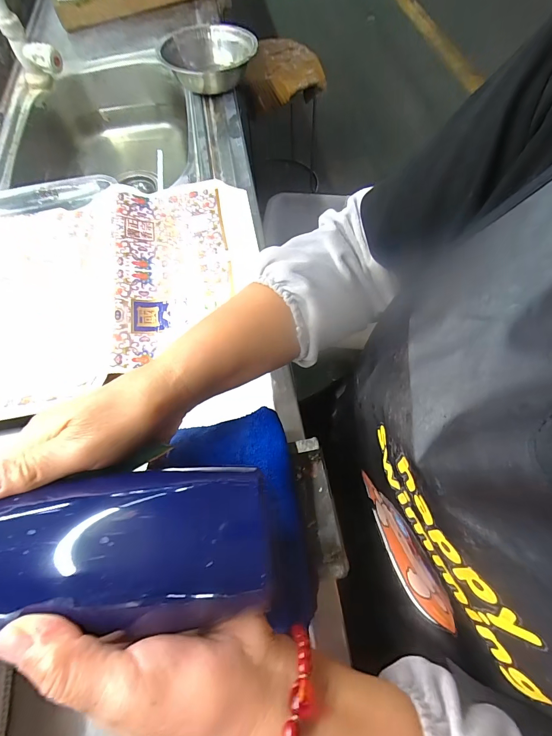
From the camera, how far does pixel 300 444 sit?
0.284m

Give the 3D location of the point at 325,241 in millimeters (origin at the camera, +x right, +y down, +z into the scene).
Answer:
(40, -103, 275)

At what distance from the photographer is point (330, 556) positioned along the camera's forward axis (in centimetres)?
26.2

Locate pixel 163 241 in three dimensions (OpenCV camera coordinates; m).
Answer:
(-0.147, -0.166, 0.443)

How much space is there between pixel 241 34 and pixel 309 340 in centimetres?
65.3

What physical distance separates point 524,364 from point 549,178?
8.6cm

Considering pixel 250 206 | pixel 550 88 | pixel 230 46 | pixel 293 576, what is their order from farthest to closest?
pixel 230 46 > pixel 250 206 > pixel 293 576 > pixel 550 88

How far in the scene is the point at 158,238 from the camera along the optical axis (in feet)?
1.456

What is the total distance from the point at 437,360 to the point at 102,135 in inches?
35.55

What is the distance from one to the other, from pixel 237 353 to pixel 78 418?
10.6cm

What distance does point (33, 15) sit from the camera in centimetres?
73.2

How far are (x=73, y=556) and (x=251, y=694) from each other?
106mm

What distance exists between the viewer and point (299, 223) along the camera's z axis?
3.761 feet

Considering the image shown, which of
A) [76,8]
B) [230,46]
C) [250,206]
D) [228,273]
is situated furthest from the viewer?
[76,8]

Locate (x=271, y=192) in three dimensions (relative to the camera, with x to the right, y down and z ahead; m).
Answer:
(-0.021, -0.735, 1.423)

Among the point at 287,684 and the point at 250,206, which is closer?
the point at 287,684

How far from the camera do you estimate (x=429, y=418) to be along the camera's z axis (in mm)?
171

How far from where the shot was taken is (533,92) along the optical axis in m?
0.157

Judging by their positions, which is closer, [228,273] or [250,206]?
[228,273]

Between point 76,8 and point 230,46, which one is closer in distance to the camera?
point 230,46

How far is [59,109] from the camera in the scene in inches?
27.01

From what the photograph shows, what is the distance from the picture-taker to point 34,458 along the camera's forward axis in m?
0.183

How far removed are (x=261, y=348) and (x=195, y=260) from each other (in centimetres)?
22.5
